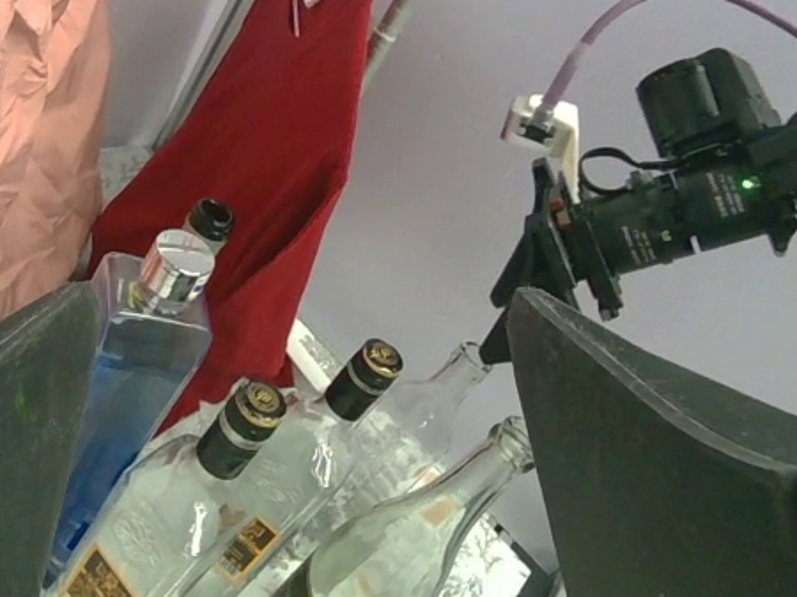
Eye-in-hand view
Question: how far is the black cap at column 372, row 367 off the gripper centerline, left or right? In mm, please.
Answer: 36 right

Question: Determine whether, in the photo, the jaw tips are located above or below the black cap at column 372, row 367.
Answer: above

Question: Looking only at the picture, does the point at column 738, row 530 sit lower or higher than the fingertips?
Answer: lower

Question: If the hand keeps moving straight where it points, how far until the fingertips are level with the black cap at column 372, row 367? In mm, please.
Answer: 144

